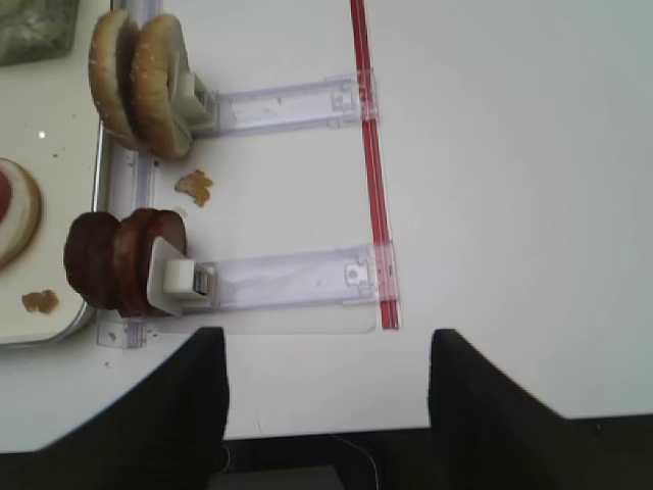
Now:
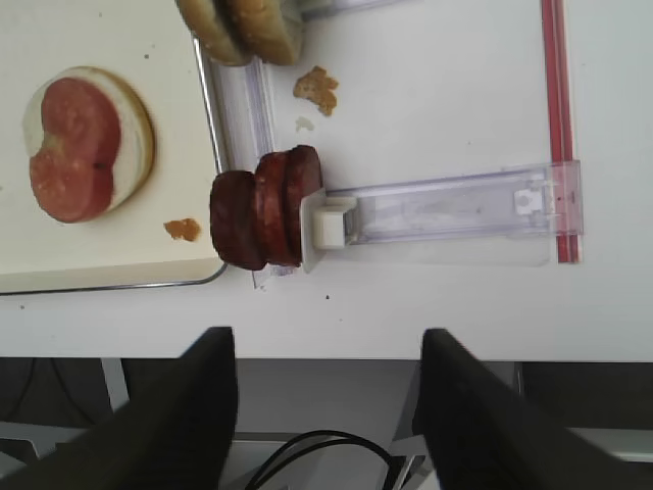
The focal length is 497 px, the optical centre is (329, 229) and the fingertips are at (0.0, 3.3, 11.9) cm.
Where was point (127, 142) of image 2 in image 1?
[11, 213]
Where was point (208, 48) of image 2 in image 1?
[106, 118]
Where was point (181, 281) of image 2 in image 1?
[22, 341]
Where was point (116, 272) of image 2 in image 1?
out of view
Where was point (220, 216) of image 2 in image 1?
[77, 236]
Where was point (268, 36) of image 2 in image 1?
[156, 115]
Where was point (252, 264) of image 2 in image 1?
[97, 297]
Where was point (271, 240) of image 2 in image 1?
[121, 268]
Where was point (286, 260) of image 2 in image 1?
[134, 304]
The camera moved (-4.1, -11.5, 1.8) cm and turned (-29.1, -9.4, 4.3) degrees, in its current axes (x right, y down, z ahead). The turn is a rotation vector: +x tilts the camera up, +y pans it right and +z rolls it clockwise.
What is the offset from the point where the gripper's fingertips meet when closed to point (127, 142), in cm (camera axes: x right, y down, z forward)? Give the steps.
Match in image 1: (11, 213)
Lens distortion: small
Corrected for the turn = (11, 213) rotated by (29.1, 9.4, -4.3) degrees = (72, -30)
Disparity in y = -30 - 142 = -172 px
Pixels from centre = -30 - 229 = -259 px
Depth = (focal length · move down - pixels from centre · move ahead) / disparity = (497 · (-11.5) - (-259) · 1.8) / (-172) = (-5715.5 - (-466.2)) / (-172) = -5249.3 / (-172) = 30.5 cm
Right of the camera = (x - centre x) · depth / focal length = (127 - 329) · 30.5 / 497 = -12.4 cm
Down from the camera = (y - centre y) · depth / focal length = (142 - 229) · 30.5 / 497 = -5.3 cm
Offset = (right, down, depth) - fingertips = (-12.4, -5.3, 30.5) - (0.0, 3.3, 11.9) = (-12.4, -8.6, 18.6) cm
If I closed now, would that point be between the fingertips? no
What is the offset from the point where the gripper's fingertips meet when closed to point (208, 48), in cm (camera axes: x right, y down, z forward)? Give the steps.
Match in image 1: (106, 118)
Lens distortion: small
Corrected for the turn = (106, 118) rotated by (29.1, 9.4, -4.3) degrees = (133, -171)
Disparity in y = -171 - 48 = -219 px
Pixels from centre = -171 - 229 = -400 px
Depth = (focal length · move down - pixels from centre · move ahead) / disparity = (497 · (-11.5) - (-400) · 1.8) / (-219) = (-5715.5 - (-720)) / (-219) = -4995.5 / (-219) = 22.8 cm
Right of the camera = (x - centre x) · depth / focal length = (208 - 329) · 22.8 / 497 = -5.6 cm
Down from the camera = (y - centre y) · depth / focal length = (48 - 229) · 22.8 / 497 = -8.3 cm
Offset = (right, down, depth) - fingertips = (-5.6, -8.3, 22.8) - (0.0, 3.3, 11.9) = (-5.6, -11.6, 10.9) cm
If I closed now, would that point be between the fingertips? no
